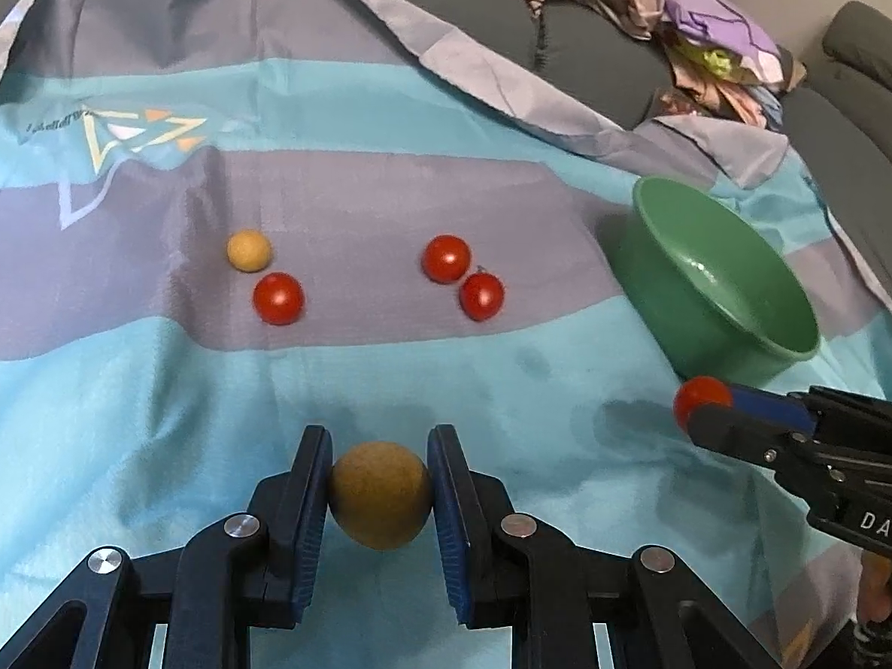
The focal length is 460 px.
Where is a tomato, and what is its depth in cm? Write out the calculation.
Position in the image: (446, 256)
Edges: (438, 283), (454, 236)
Span in pixels = sqrt((454 - 438)^2 + (283 - 236)^2) = 50 px
Physical span ≈ 3.2 cm
Distance from the camera = focal length * physical span / span in pixels = 460 * 3.2 / 50 = 29.4 cm
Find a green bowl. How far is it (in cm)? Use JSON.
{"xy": [730, 328], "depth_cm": 22.8}
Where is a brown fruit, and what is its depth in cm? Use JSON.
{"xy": [379, 491], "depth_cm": 9.9}
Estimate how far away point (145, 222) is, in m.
0.252
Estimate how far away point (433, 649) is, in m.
0.143
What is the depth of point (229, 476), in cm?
17.2
